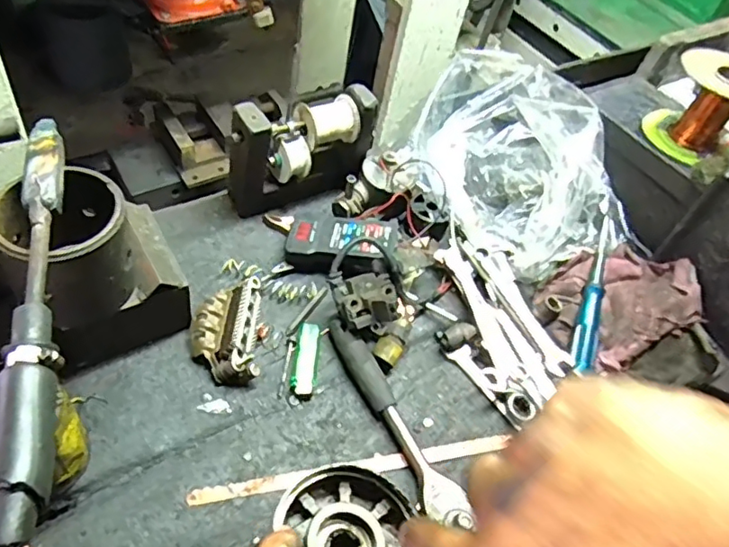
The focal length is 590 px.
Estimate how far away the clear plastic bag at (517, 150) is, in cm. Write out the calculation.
Opposite edges: (422, 108), (600, 224)
Actual size ≈ 25.1 cm
Apparent size = √((600 - 422)² + (224 - 108)²) = 212 px
Depth = focal length × actual size / apparent size = 590 × 25.1 / 212 = 69.9 cm
